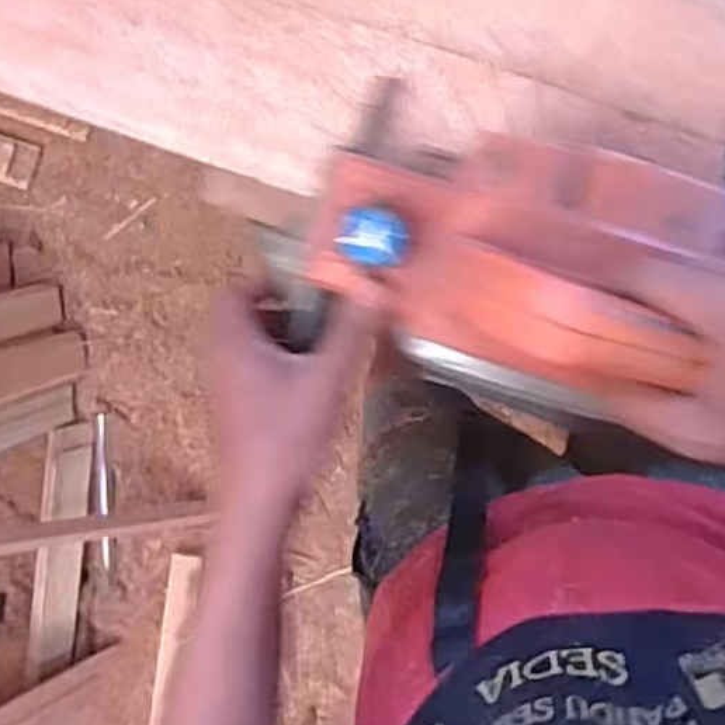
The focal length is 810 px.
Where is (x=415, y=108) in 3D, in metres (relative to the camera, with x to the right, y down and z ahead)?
(0.031, -0.151, 0.458)

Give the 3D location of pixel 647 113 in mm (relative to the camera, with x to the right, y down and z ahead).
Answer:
(166, -145, 442)

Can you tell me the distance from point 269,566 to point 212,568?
0.098 ft

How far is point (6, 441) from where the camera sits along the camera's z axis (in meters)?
1.44

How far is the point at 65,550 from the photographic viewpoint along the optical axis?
5.257 feet

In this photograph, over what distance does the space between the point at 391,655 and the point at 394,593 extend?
51 millimetres

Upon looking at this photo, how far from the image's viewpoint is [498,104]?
45.0 centimetres

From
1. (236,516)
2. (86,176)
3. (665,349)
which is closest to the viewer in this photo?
(665,349)

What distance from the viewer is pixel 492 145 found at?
14.98 inches

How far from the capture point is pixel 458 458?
0.70 metres

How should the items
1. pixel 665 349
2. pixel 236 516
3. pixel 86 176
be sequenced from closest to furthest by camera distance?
pixel 665 349
pixel 236 516
pixel 86 176

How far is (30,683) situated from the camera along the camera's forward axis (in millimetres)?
1658

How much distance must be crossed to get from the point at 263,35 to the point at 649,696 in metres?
0.38

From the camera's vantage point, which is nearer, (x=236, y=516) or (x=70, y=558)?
(x=236, y=516)

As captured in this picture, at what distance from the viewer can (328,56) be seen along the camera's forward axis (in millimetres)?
457

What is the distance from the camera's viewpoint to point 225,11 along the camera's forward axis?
0.46 meters

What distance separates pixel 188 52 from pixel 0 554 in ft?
4.67

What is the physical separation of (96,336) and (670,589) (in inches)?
49.87

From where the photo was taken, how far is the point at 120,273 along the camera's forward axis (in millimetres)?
1503

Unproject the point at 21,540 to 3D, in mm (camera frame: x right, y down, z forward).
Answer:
(-635, 307, 1688)

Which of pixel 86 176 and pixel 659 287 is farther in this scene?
pixel 86 176

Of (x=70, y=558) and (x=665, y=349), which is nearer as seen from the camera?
(x=665, y=349)

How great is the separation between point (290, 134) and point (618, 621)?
0.996ft
